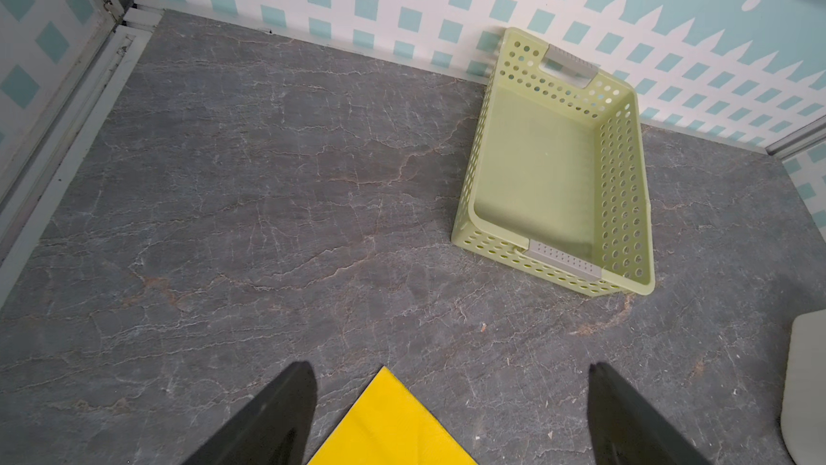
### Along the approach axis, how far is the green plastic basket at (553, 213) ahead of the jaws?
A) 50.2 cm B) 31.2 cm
B

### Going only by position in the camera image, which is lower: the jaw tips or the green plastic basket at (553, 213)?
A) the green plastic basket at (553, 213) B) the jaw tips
B

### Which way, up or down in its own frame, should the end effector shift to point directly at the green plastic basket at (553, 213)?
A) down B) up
A

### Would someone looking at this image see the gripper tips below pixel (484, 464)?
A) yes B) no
B

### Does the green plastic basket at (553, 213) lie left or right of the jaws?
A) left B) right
B

